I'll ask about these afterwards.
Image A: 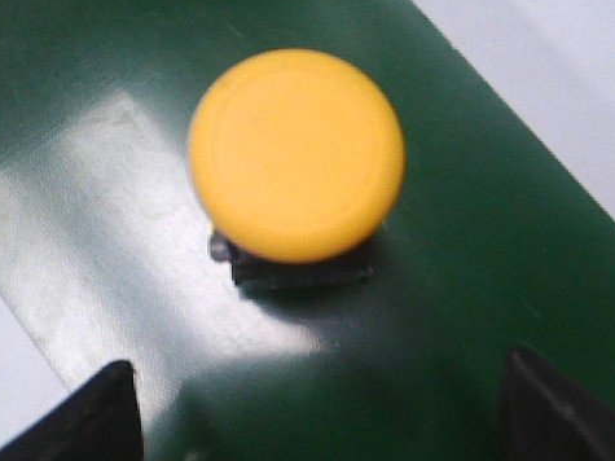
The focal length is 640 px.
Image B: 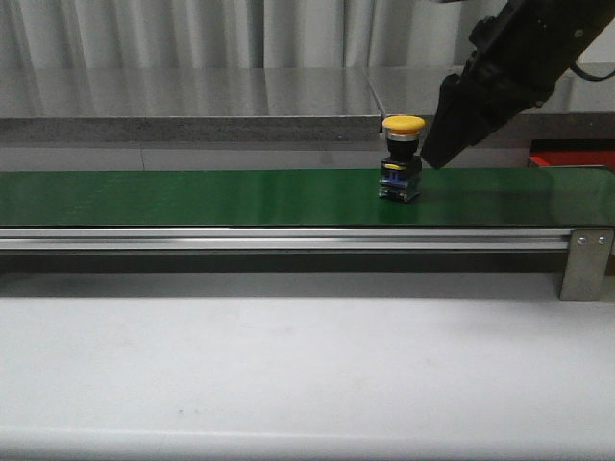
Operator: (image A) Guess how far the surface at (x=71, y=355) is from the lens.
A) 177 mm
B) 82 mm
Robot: A) 177 mm
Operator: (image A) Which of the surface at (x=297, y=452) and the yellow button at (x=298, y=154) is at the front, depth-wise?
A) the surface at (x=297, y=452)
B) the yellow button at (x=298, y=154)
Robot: B) the yellow button at (x=298, y=154)
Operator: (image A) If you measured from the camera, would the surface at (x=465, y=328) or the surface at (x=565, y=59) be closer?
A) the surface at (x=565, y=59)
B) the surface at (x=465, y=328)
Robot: B) the surface at (x=465, y=328)
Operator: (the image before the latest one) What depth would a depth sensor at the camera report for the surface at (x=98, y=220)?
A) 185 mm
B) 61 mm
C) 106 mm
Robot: A) 185 mm
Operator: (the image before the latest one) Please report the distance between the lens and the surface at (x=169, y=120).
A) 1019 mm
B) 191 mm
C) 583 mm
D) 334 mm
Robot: B) 191 mm
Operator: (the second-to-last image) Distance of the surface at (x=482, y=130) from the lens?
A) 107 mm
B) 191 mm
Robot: B) 191 mm
